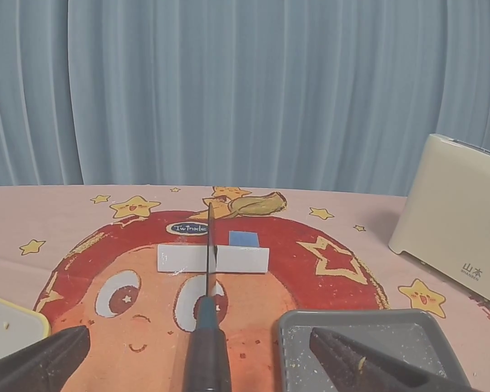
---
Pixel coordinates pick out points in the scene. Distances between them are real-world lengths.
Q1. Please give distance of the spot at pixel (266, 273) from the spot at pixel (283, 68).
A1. 81.0 centimetres

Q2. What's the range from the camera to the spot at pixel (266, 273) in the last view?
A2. 24.7 centimetres

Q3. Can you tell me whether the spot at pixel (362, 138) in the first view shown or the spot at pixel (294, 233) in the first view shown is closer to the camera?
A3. the spot at pixel (294, 233) in the first view shown

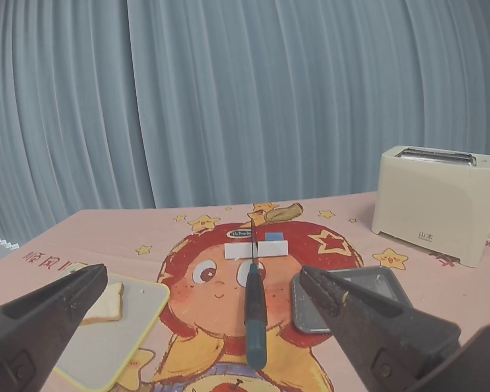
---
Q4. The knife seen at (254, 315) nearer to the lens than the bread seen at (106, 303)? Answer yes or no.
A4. yes

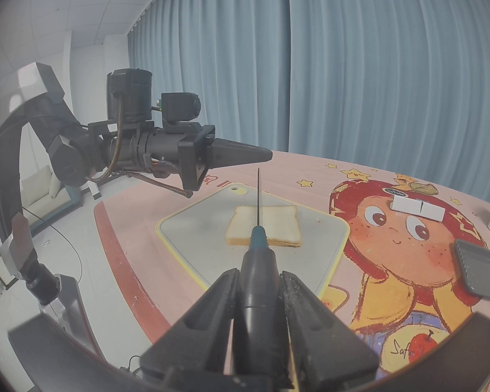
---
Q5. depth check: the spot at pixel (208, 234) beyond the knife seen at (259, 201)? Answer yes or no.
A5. no

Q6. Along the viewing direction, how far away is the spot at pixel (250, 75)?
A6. 98.0 centimetres

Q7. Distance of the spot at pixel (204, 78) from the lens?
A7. 124.1 centimetres

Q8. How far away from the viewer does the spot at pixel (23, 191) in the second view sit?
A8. 122.5 centimetres

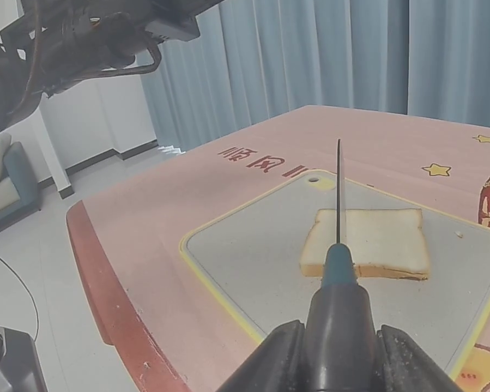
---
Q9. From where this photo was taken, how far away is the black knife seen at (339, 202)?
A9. 27.7 centimetres

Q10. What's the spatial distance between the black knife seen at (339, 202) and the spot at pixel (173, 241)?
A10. 17.7 centimetres

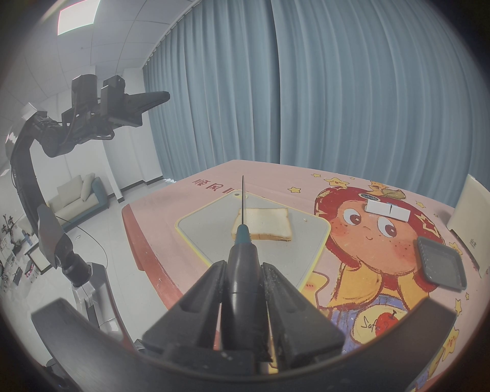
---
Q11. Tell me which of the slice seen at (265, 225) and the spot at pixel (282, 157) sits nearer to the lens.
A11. the slice seen at (265, 225)

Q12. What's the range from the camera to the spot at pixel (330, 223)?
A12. 22.7 centimetres

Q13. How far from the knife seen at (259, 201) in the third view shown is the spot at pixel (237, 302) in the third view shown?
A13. 22.1 centimetres

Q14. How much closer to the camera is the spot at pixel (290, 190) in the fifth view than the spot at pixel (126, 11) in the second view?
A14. 41.1 centimetres

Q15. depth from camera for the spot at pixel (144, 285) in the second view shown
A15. 31.5 centimetres

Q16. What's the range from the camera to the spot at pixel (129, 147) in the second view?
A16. 102.4 centimetres

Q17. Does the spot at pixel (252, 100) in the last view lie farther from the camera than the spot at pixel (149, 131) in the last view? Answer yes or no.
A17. no

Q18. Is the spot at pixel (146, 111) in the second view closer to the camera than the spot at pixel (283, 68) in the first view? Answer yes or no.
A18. no

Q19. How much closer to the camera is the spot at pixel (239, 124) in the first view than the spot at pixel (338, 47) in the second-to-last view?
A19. 18.7 centimetres

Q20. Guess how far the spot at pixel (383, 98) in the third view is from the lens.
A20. 57.1 centimetres

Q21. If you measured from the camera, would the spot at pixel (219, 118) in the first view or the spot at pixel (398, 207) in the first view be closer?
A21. the spot at pixel (398, 207) in the first view

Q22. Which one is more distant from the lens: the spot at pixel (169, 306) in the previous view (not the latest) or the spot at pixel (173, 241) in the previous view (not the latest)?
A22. the spot at pixel (173, 241) in the previous view (not the latest)

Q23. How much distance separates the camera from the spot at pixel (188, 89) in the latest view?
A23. 134.6 centimetres

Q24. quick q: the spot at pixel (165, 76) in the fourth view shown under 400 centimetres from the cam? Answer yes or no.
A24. yes

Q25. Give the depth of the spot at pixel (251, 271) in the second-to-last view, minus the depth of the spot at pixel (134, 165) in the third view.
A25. 6.2 centimetres

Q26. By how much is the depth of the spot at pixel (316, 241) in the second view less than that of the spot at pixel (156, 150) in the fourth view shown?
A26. 304.1 centimetres

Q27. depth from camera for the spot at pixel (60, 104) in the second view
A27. 95.1 centimetres

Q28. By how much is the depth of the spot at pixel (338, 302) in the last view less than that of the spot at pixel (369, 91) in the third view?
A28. 48.8 centimetres

